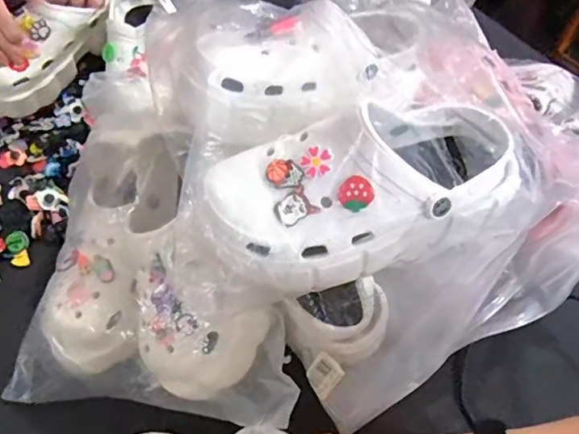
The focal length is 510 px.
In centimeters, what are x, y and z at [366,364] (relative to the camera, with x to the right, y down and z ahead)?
(7.4, 14.3, 49.3)

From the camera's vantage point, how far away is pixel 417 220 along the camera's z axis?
385mm

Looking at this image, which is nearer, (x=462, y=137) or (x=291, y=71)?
(x=462, y=137)

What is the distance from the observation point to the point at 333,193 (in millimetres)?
373

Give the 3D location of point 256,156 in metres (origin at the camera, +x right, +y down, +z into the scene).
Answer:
(-0.025, -0.046, 0.388)

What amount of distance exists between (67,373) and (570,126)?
0.61m

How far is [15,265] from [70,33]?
0.32 m

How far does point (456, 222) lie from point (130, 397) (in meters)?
0.33

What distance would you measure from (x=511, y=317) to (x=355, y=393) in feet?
0.62

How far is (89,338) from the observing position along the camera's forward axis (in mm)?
476

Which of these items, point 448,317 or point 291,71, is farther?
point 448,317

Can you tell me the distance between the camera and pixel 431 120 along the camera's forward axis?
1.294ft

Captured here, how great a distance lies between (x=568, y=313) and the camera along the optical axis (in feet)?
1.82

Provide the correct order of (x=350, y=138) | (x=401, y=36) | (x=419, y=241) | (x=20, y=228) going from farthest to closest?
1. (x=20, y=228)
2. (x=401, y=36)
3. (x=419, y=241)
4. (x=350, y=138)

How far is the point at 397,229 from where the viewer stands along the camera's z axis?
1.271 feet

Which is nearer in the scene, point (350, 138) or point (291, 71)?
point (350, 138)

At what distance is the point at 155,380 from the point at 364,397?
20.0 cm

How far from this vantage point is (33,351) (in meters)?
0.51

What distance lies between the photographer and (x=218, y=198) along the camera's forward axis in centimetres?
37.7

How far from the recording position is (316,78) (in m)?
0.45

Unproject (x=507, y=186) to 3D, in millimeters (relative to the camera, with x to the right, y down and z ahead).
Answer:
(171, -24, 398)

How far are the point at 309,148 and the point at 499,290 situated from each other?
0.28 m

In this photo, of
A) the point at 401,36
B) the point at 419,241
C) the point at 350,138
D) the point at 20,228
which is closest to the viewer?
the point at 350,138
